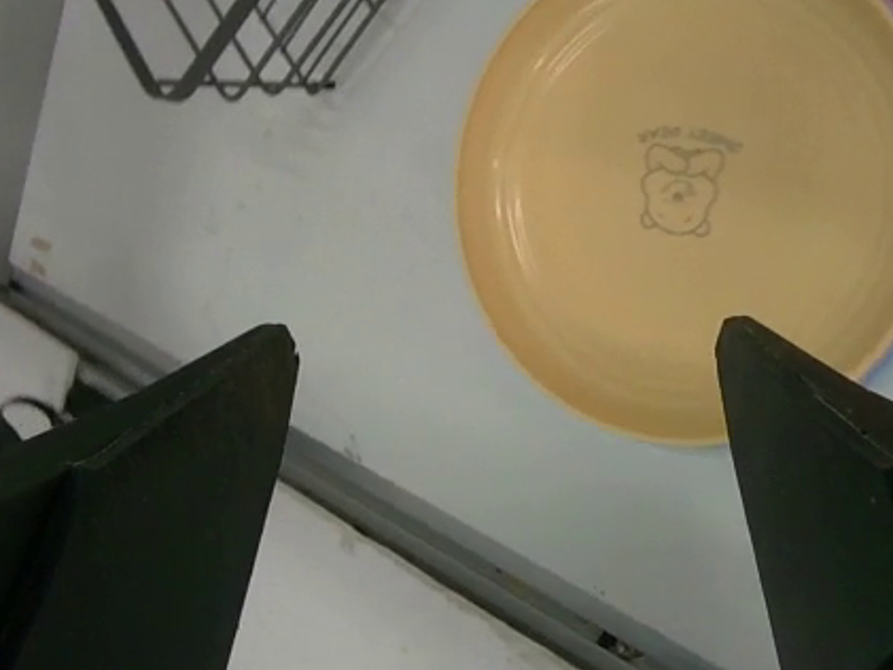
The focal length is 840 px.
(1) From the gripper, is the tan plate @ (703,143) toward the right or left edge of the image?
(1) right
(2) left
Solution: (1) right
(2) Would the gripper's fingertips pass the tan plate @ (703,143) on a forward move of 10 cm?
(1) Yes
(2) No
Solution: (2) No
